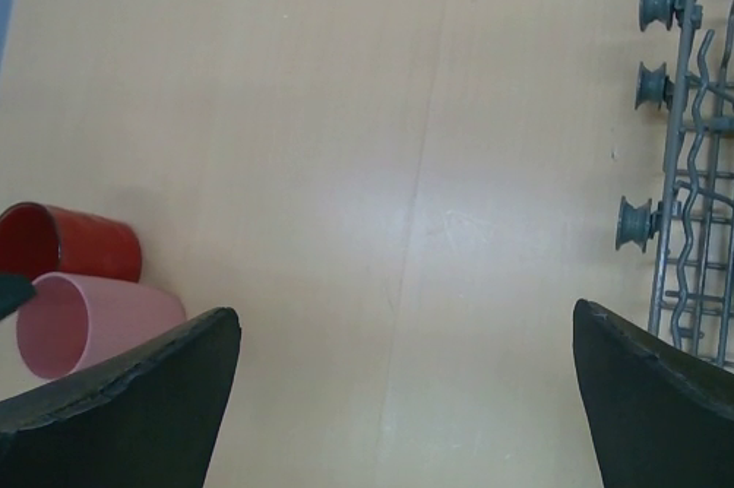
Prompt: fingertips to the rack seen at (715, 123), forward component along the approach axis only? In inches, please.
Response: around 8 in

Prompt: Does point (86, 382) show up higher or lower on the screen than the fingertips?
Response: lower

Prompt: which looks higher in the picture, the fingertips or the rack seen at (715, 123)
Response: the rack seen at (715, 123)

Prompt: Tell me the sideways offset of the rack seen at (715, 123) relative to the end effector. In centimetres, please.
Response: right: 18 cm

